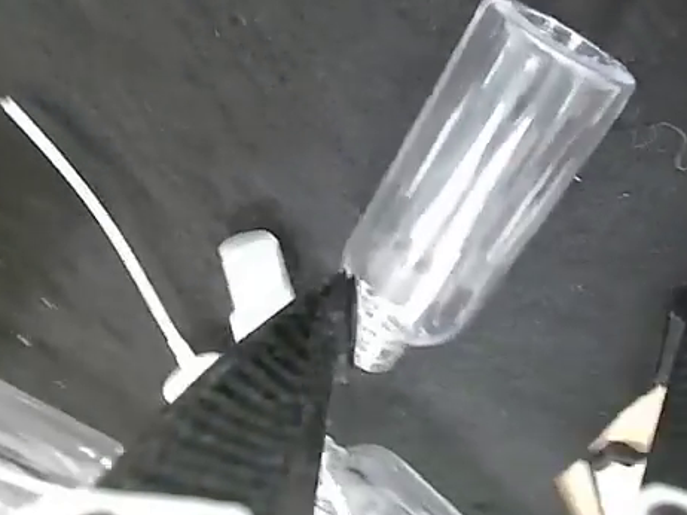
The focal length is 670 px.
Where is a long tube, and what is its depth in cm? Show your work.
Pixel: (103, 219)
Edges: (15, 101), (193, 362)
Size in pixels = √((193 − 15)² + (362 − 101)²) = 316 px
Physical size ≈ 9.9 cm
Depth = focal length × physical size / size in pixels = 670 × 9.9 / 316 = 21.0 cm
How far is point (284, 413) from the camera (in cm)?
9.8
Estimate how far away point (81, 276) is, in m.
0.223
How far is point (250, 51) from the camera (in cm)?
18.3
